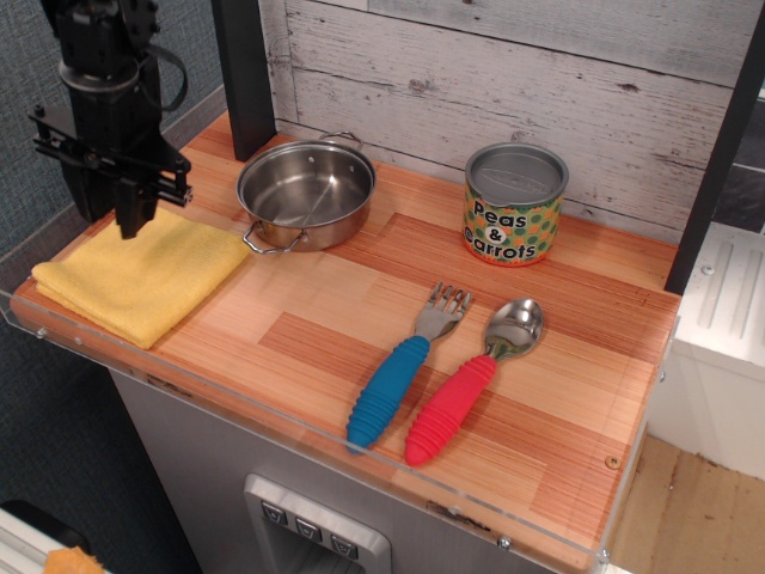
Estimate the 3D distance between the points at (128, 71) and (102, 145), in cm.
4.7
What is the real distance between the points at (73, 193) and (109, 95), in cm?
8.9
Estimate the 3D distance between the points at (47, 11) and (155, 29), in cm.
5.7
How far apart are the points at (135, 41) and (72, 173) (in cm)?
10.1
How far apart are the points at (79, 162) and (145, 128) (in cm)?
4.4
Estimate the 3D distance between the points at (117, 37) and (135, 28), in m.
0.010
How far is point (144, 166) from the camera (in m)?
0.426
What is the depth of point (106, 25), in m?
0.359
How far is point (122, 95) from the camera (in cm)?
39.5
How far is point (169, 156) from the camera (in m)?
0.419
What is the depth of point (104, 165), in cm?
43.2
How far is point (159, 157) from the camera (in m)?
0.417
